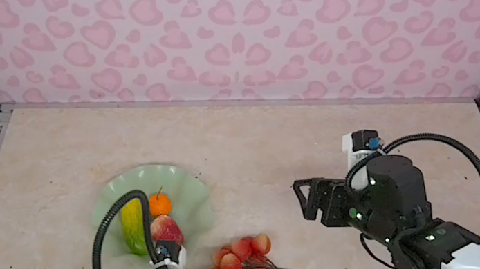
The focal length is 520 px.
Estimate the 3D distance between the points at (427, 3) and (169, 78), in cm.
58.1
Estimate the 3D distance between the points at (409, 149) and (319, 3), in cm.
38.0
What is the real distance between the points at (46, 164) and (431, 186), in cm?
82.4
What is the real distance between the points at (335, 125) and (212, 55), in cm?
32.6
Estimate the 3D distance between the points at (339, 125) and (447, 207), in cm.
29.5
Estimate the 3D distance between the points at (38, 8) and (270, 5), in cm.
48.0
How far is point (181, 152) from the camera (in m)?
1.14
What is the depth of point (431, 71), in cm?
121.0
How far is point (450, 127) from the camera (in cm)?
120.3
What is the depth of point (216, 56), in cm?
117.0
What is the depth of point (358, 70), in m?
1.21
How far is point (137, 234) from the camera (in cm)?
96.7
